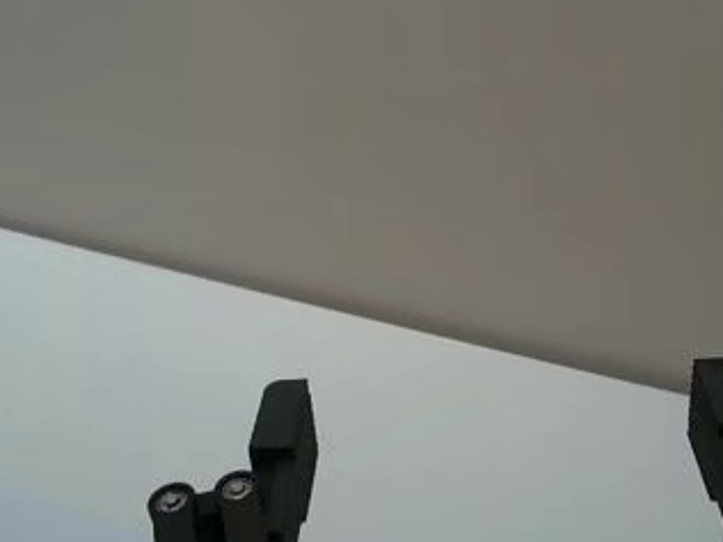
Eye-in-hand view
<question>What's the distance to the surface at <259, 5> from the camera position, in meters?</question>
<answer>0.435</answer>
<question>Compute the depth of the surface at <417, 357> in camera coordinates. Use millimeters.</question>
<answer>468</answer>
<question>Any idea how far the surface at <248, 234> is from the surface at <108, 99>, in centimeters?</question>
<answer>10.5</answer>
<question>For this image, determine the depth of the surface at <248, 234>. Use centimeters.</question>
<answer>50.8</answer>
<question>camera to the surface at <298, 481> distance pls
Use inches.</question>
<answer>6.5</answer>
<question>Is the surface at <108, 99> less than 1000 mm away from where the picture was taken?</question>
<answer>yes</answer>
